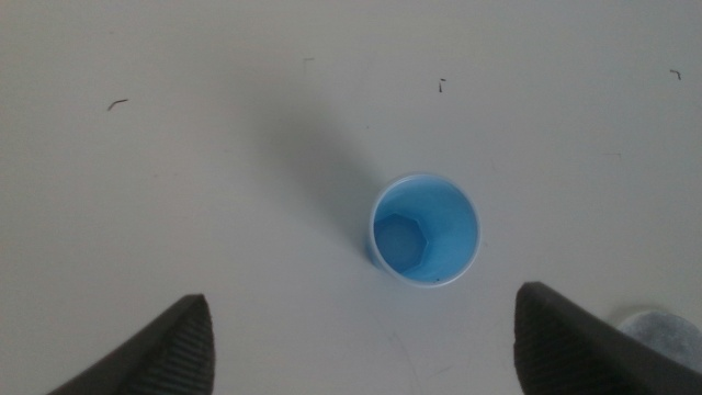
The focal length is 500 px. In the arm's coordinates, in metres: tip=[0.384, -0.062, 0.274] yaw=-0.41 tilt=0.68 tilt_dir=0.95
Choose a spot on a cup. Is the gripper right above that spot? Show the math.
Cup: pixel (426, 229)
Going straight down, the gripper lands at: (309, 338)
Offset right in the image ≈ 0.088 m
Offset up in the image ≈ 0.074 m
Image right, in the arm's axes = (cos(yaw), sin(yaw)) = (cos(-0.41), sin(-0.41)) = (0.917, -0.399)
Image up, in the arm's axes = (-sin(yaw), cos(yaw)) = (0.399, 0.917)
Move = offset right × image right + offset up × image up = 0.088 × (0.917, -0.399) + 0.074 × (0.399, 0.917) = (0.110, 0.033) m
New position = tip + move = (0.384, -0.062) + (0.110, 0.033) = (0.494, -0.029) m
Length of the move = √(0.110² + 0.033²) = 0.115 m
Lined up (within 0.02 m)? 0.115 ≥ 0.02, so no
